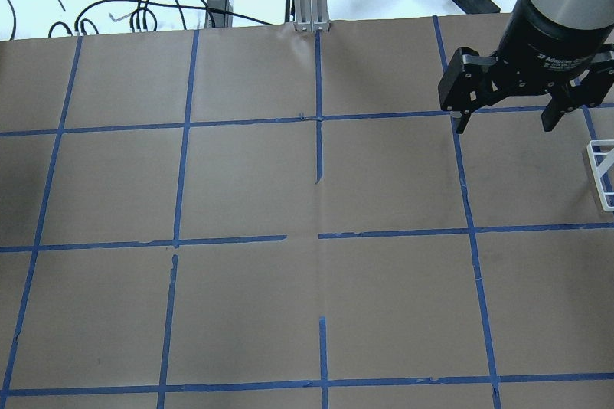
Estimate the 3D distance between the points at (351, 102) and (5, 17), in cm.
86.9
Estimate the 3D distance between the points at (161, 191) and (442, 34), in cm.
61.8
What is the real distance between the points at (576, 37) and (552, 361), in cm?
52.2
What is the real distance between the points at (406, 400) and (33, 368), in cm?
56.6
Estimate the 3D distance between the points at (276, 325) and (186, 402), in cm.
17.3
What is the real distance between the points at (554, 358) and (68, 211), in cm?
82.3
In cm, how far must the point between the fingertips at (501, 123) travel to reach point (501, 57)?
11.9
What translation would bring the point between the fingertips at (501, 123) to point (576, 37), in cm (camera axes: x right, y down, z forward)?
-0.1, -2.8, -15.8
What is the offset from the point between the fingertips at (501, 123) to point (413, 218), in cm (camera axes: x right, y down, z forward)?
-2.9, 8.3, 32.9
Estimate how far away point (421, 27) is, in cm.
105.6
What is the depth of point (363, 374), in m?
0.786
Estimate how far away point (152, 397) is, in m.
0.792
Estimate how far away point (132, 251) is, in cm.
89.1
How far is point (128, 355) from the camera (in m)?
0.821
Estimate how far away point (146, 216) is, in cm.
91.9
